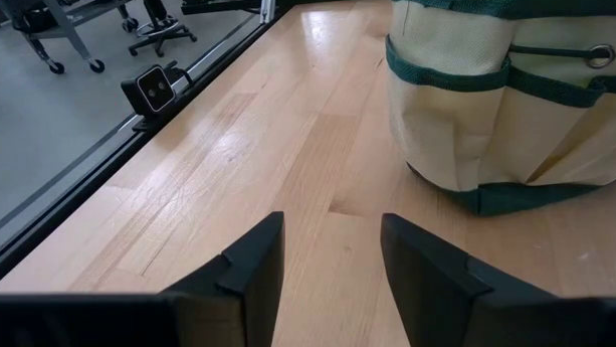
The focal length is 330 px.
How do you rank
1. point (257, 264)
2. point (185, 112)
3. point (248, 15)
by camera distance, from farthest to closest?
point (248, 15)
point (185, 112)
point (257, 264)

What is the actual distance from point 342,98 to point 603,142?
0.236 m

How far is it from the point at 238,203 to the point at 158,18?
106.69 inches

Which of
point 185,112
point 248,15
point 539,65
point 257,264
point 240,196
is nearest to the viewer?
point 257,264

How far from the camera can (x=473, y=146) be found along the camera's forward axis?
7.12 inches

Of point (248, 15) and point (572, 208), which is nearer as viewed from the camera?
point (572, 208)

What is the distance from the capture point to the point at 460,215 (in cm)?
22.2

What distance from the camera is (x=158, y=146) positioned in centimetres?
35.5

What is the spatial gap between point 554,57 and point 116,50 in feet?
8.697

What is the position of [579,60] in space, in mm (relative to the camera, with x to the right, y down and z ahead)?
(119, -49, 143)

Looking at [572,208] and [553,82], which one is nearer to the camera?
[553,82]

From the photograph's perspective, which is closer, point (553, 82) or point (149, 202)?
point (553, 82)

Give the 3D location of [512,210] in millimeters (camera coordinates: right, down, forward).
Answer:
(132, 24, 209)

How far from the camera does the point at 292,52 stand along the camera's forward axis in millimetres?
489

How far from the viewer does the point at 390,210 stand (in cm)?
23.6

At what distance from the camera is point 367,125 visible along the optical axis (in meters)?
0.318

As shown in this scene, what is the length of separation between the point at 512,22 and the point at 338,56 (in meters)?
0.327

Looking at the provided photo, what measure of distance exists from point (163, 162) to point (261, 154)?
0.105 meters

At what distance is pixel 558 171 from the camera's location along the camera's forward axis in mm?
194

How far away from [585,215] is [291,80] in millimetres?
323

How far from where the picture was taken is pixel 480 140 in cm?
17.7

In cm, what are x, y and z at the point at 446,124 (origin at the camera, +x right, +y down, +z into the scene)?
(7.5, -2.7, 17.6)

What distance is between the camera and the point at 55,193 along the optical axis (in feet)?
1.055
